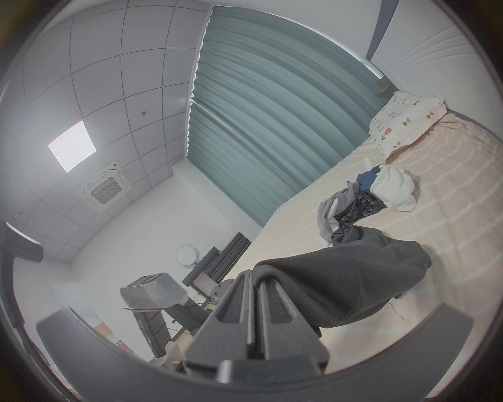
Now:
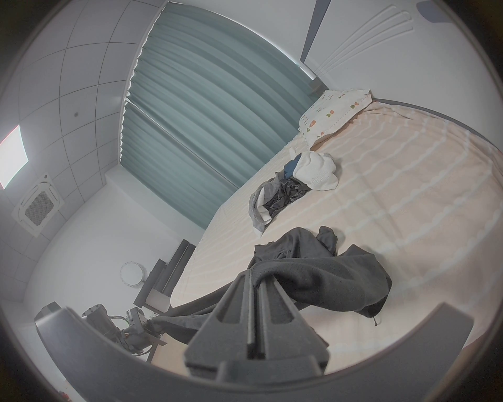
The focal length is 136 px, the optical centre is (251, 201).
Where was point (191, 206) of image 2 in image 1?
[250, 202]
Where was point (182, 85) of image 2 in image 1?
[246, 86]
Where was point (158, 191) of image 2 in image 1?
[221, 185]
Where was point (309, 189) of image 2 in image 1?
[384, 206]
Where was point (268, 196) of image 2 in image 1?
[341, 208]
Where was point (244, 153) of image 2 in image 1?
[308, 154]
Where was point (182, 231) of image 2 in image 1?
[239, 224]
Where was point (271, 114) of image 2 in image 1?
[338, 115]
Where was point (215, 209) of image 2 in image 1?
[274, 208]
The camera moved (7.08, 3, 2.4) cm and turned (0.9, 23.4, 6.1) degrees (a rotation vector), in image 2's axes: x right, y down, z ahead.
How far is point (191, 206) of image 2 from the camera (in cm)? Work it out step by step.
Same point in image 1: (250, 202)
Lens distortion: small
With the camera's turn undone = (250, 202) rotated by (-0.9, -23.4, -6.1) degrees = (191, 208)
Shift in y = 208 − 206 = 2 px, too small to triangulate
Depth ≈ 274.7 cm
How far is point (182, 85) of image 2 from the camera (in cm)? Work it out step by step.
Same point in image 1: (246, 86)
Lens distortion: too large to triangulate
Depth ≈ 128.6 cm
